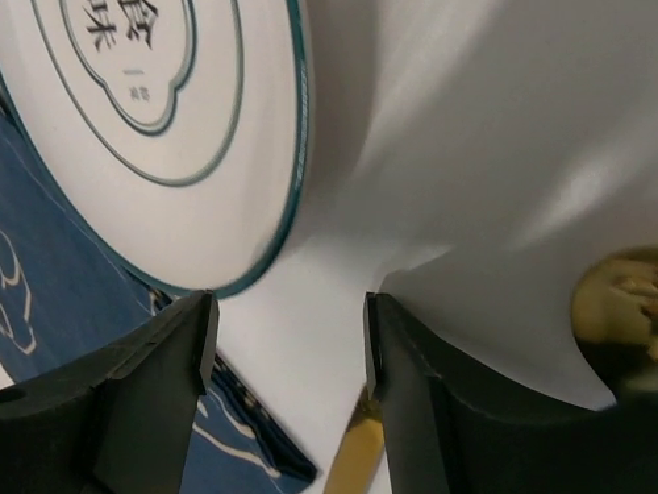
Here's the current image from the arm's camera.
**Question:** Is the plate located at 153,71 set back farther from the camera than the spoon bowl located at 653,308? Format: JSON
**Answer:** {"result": true}

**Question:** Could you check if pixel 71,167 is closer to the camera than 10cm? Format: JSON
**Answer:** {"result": false}

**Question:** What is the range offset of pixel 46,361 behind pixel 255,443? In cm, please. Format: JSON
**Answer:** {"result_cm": 22.8}

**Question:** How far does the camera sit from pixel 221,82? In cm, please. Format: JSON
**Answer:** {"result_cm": 14.8}

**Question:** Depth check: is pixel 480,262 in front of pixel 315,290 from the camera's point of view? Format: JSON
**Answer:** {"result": true}

